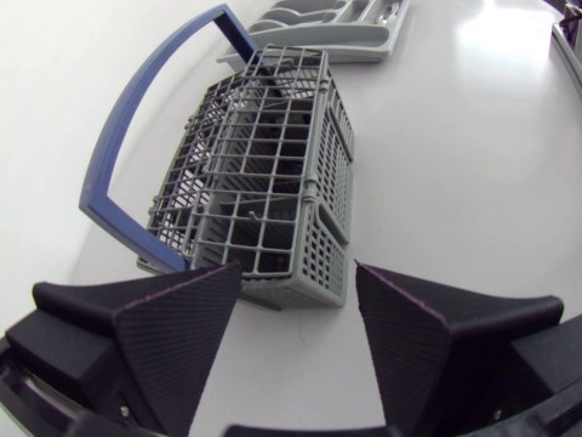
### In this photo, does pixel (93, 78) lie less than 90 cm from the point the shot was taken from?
Yes.

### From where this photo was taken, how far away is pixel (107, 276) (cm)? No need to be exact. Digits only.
42

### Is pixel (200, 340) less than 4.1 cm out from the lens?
No.

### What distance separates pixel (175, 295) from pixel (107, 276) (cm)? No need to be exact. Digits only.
48

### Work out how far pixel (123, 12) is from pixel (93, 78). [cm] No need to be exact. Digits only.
19

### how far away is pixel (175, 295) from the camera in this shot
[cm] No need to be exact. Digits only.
6

